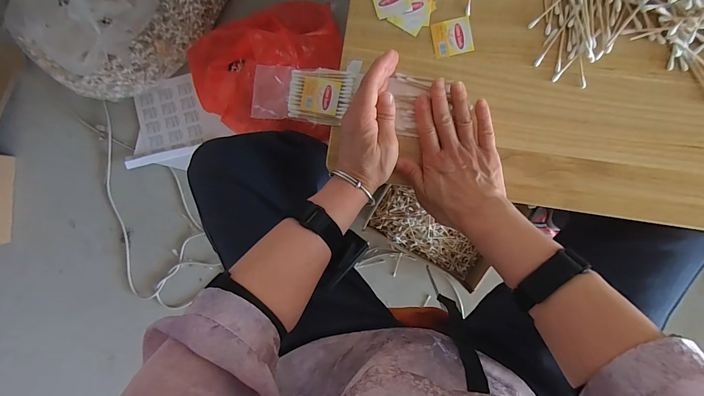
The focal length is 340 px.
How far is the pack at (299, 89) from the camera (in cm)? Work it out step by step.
Edges: (253, 84), (359, 84)
Physical size ≈ 12.8 cm
Size in pixels = 359 − 253 = 106 px
Depth = focal length × physical size ÷ size in pixels = 340 × 12.8 ÷ 106 = 41.1 cm
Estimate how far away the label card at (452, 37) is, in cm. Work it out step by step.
Edges: (432, 40), (472, 33)
Physical size ≈ 4.7 cm
Size in pixels = √((472 − 432)² + (40 − 33)²) = 41 px
Depth = focal length × physical size ÷ size in pixels = 340 × 4.7 ÷ 41 = 39.0 cm
